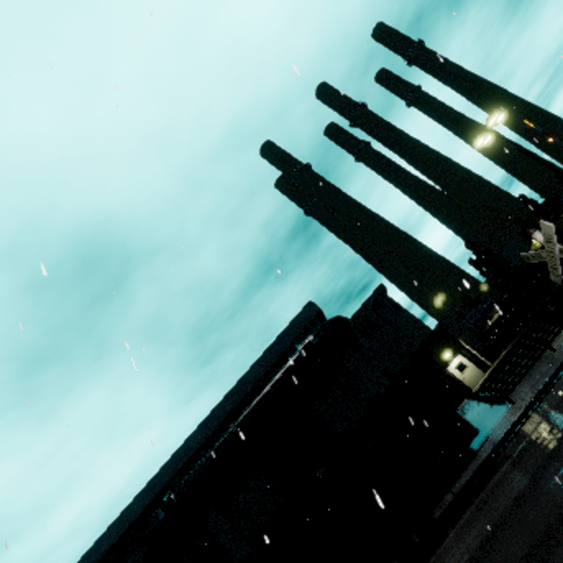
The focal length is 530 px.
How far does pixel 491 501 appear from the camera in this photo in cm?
1427

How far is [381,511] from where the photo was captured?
17097 mm

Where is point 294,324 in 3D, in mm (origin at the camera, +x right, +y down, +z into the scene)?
(823, 2201, 26229)

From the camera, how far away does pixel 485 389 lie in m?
30.4

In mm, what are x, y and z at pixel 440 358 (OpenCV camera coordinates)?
(12182, 5882, 38348)

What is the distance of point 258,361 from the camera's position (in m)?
26.0

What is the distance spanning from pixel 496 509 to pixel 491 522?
2.11 feet

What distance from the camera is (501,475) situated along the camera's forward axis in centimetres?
1571

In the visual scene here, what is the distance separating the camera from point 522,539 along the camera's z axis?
31.2ft

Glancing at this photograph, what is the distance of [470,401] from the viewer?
1197 inches

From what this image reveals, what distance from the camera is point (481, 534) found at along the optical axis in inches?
495

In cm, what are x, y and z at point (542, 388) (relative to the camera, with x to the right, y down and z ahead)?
(1019, 416, 1932)

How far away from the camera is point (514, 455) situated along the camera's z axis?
52.9ft
